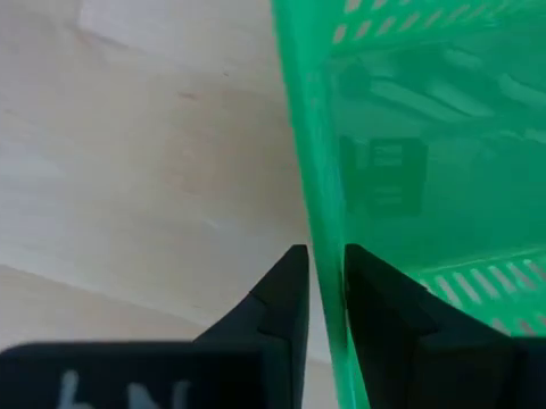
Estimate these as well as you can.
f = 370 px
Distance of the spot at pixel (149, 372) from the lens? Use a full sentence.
The spot at pixel (149, 372) sits 33 mm from the camera.
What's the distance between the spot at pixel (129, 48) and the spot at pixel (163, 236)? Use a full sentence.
Measured in 3D, the distance from the spot at pixel (129, 48) to the spot at pixel (163, 236) is 64 mm.
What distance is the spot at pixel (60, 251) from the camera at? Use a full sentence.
The camera is separated from the spot at pixel (60, 251) by 136 mm.
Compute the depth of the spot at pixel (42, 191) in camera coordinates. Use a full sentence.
The spot at pixel (42, 191) has a depth from the camera of 131 mm.
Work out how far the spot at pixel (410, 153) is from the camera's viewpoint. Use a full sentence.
Judging by eye, the spot at pixel (410, 153) is 125 mm from the camera.
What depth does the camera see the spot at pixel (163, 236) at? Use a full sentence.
The depth of the spot at pixel (163, 236) is 135 mm.
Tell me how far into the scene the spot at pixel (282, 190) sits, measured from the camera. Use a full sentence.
The spot at pixel (282, 190) is at a depth of 130 mm.
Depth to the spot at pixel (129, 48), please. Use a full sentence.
Relative to the camera, the spot at pixel (129, 48) sits at a depth of 119 mm.
